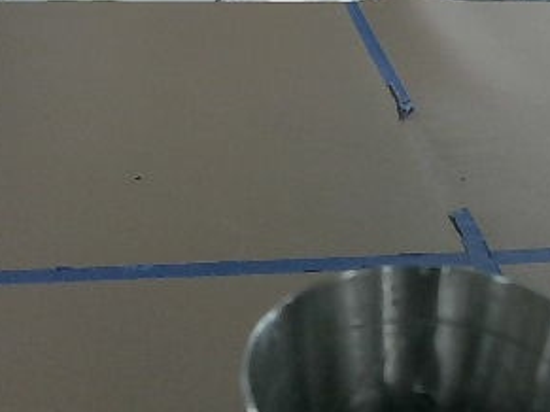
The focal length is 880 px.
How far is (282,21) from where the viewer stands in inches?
25.76

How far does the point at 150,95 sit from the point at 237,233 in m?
0.170

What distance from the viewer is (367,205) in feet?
1.308

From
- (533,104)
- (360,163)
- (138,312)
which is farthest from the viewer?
(533,104)

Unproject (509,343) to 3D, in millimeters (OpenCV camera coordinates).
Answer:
(34, 20, 126)

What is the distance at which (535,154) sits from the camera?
0.446 m

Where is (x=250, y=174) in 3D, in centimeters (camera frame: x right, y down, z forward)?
(-1.2, -1.5, 42.7)

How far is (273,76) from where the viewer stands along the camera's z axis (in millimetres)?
549

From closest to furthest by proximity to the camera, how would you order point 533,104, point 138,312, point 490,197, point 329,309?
1. point 329,309
2. point 138,312
3. point 490,197
4. point 533,104

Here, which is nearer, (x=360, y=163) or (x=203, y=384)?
(x=203, y=384)

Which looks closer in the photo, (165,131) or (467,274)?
(467,274)

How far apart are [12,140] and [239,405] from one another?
238 mm

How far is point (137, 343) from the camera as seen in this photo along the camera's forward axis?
31.0 cm

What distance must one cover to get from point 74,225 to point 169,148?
0.282ft

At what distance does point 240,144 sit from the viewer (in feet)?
1.504

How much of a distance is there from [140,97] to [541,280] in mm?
268

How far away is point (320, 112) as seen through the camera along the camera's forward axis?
495 mm

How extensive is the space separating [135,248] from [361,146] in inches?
5.66

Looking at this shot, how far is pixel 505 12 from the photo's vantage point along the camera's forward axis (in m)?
0.683

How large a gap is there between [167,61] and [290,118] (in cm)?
12.3

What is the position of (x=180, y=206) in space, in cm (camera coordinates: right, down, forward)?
(-4.2, 0.0, 39.8)

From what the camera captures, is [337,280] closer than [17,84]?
Yes

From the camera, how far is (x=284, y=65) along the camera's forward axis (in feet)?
1.861
